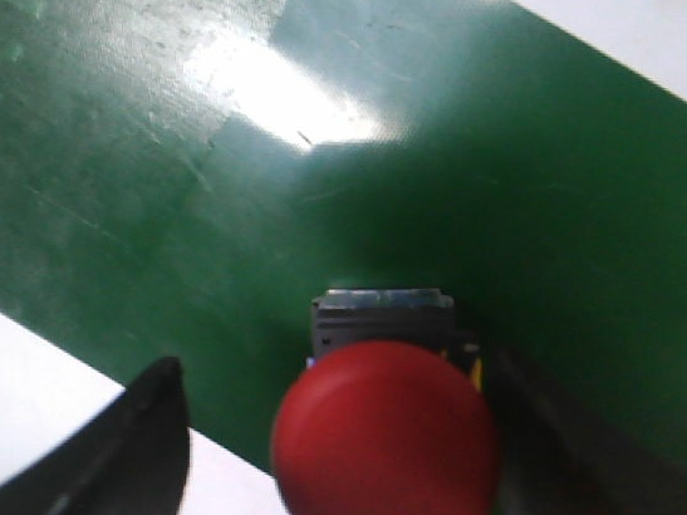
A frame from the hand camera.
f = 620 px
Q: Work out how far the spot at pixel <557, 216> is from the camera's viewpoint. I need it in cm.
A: about 16.8 cm
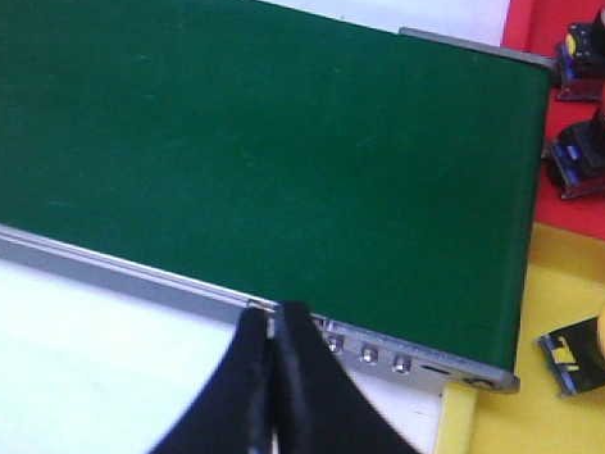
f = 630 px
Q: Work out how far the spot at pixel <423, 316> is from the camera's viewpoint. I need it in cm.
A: about 26.4 cm
